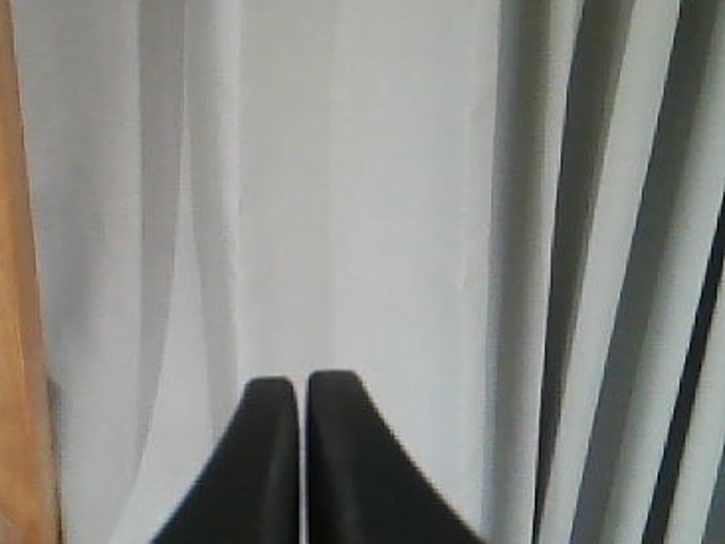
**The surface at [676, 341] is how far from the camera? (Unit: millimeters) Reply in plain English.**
The surface at [676, 341] is at a depth of 1047 mm.

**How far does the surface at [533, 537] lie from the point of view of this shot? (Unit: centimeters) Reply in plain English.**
The surface at [533, 537] lies at roughly 116 cm from the camera.

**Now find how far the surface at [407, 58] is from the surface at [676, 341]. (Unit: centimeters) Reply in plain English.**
A straight line from the surface at [676, 341] to the surface at [407, 58] would be 44 cm long.

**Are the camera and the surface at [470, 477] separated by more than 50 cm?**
Yes.

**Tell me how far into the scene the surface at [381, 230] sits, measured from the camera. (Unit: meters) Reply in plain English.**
The range from the camera to the surface at [381, 230] is 0.86 m.

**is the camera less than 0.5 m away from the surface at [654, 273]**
No.

